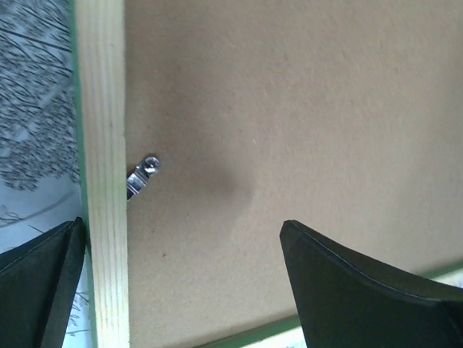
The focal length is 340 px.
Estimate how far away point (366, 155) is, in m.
0.20
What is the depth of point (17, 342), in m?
0.09
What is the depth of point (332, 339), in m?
0.10
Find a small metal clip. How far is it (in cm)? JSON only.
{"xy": [147, 168], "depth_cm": 15.1}
